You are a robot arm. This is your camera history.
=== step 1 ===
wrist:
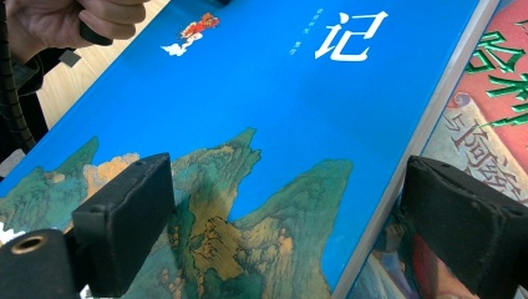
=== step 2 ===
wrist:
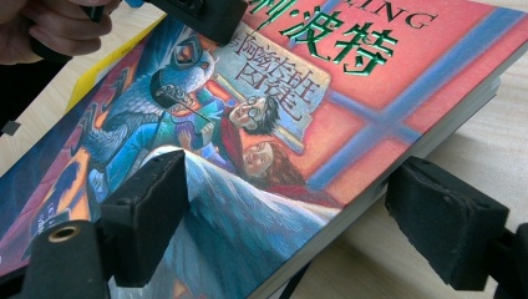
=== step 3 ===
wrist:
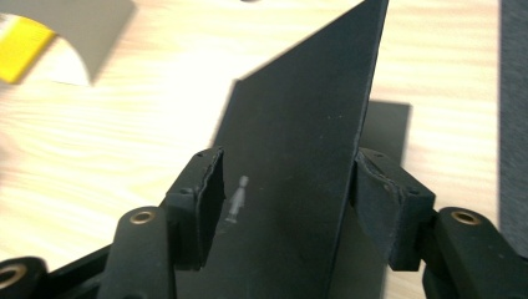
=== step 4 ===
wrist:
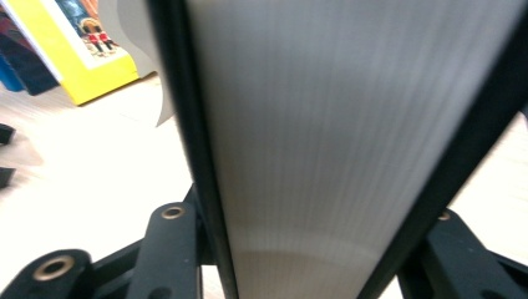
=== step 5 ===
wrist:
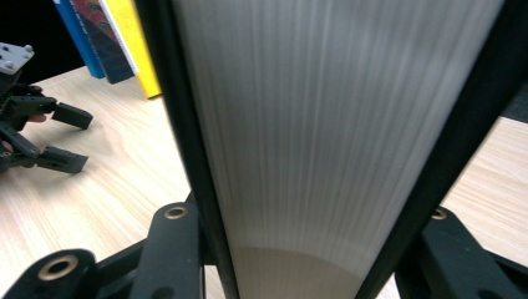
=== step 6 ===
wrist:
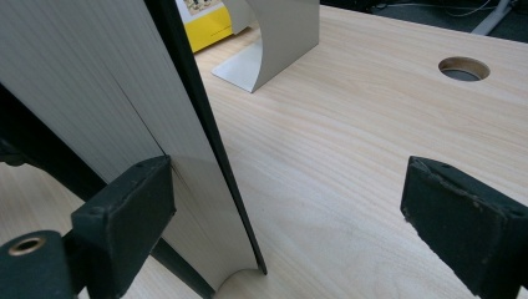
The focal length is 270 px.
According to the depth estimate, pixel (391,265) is 18.1 centimetres from the camera.
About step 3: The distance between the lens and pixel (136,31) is 36.3 centimetres.
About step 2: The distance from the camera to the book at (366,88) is 10.4 centimetres.
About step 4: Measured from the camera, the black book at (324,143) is 4.8 centimetres away.
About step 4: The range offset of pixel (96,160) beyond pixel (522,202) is 6.2 centimetres.
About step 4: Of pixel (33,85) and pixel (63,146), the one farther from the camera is pixel (33,85).
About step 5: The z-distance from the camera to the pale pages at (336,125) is 4.5 centimetres.
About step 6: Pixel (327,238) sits 19.9 centimetres from the camera.
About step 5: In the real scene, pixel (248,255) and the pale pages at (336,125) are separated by 4.4 centimetres, point to point.
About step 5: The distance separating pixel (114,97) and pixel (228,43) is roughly 45.3 centimetres.
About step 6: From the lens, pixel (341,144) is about 25.5 centimetres away.
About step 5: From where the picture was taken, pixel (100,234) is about 23.9 centimetres away.
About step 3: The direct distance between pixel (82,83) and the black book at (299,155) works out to 35.2 centimetres.
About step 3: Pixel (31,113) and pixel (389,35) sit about 44.3 centimetres from each other.
